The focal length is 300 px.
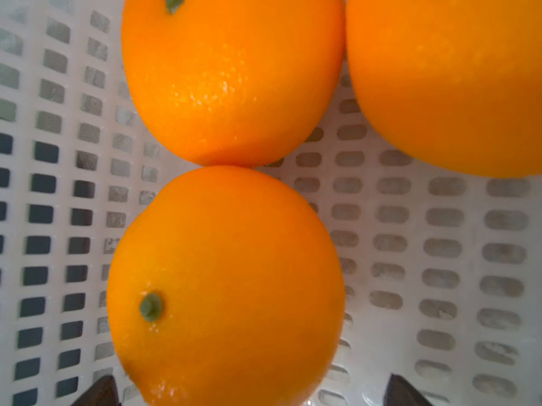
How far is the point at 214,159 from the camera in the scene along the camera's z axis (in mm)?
96

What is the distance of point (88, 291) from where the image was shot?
0.118 meters

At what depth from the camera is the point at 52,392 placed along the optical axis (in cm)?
10.8

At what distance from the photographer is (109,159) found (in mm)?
125

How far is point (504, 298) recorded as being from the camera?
0.319 ft

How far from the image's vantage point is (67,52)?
11.1cm

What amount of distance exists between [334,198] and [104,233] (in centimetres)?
9.5

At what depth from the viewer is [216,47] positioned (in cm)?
8.1

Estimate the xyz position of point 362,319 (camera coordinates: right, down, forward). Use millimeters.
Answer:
(32, 39, 111)

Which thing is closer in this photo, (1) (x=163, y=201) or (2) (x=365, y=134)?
(1) (x=163, y=201)

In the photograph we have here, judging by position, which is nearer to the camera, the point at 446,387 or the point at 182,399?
the point at 182,399

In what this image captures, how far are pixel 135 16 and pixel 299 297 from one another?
9.0 centimetres

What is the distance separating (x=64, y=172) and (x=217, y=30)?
3.07 inches

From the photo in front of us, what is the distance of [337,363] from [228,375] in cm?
5.6

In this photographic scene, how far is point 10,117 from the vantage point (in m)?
0.100

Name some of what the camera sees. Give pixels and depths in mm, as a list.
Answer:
- oranges (225, 294): 71 mm

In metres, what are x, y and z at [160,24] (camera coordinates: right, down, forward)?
(-0.032, -0.047, 0.086)

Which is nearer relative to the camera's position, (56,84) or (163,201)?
(163,201)
